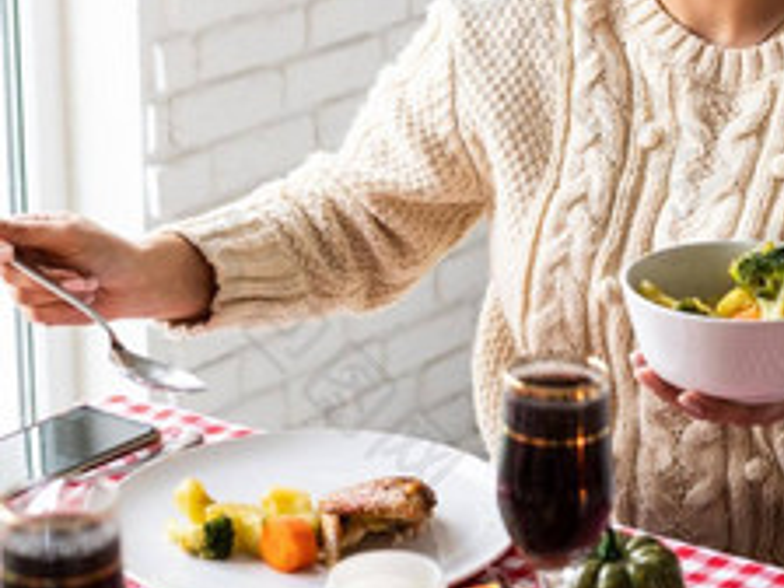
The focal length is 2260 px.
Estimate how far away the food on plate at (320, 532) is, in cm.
170.0
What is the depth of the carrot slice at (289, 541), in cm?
166.9
